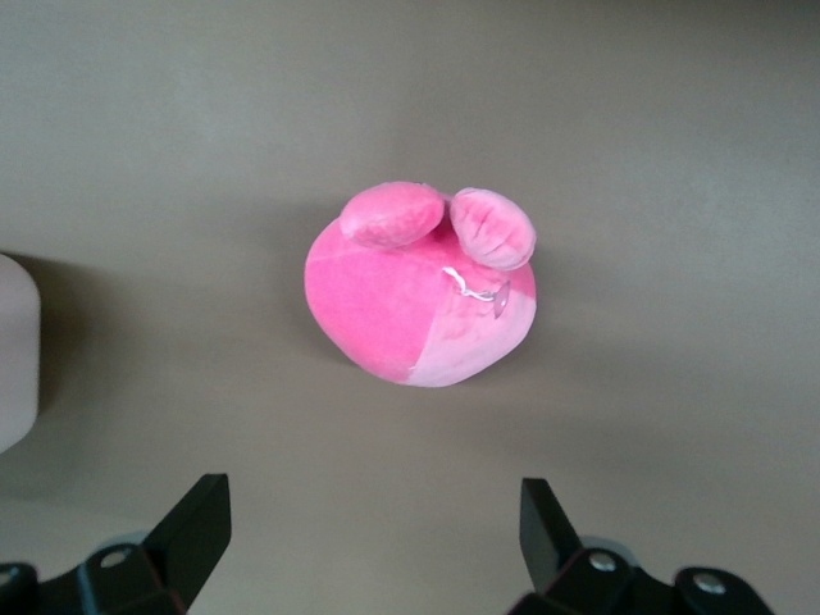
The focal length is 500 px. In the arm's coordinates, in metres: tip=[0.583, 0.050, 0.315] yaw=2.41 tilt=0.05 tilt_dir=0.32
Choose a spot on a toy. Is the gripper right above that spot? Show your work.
Toy: pixel (419, 281)
Going straight down, the gripper lands at: (401, 353)
Error right in the image ≈ 0.013 m
Error up in the image ≈ 0.052 m
Image right, in the arm's axes = (cos(yaw), sin(yaw)) = (cos(2.41), sin(2.41)) = (-0.744, 0.668)
Image up, in the arm's axes = (-sin(yaw), cos(yaw)) = (-0.668, -0.744)
Move = error right × image right + error up × image up = 0.013 × (-0.744, 0.668) + 0.052 × (-0.668, -0.744) = (-0.044, -0.030) m
Goal = tip + move = (0.583, 0.050) + (-0.044, -0.030) = (0.539, 0.020) m
Length of the move = √((-0.044)² + (-0.030)²) = 0.053 m
Lined up (within 0.02 m)? 0.053 ≥ 0.02, so no
